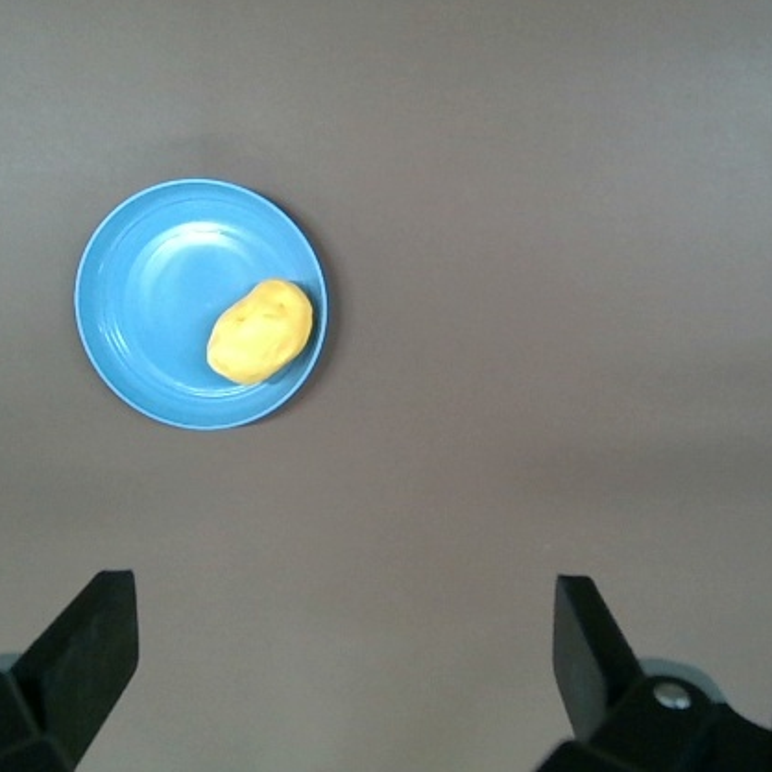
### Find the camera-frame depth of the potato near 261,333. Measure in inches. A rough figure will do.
21 inches

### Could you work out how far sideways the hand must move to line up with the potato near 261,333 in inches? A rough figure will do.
Left 4 inches

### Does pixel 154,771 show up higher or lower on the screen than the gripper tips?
Lower

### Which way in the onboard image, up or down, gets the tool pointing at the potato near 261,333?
Up

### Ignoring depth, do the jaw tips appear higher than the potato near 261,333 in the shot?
No

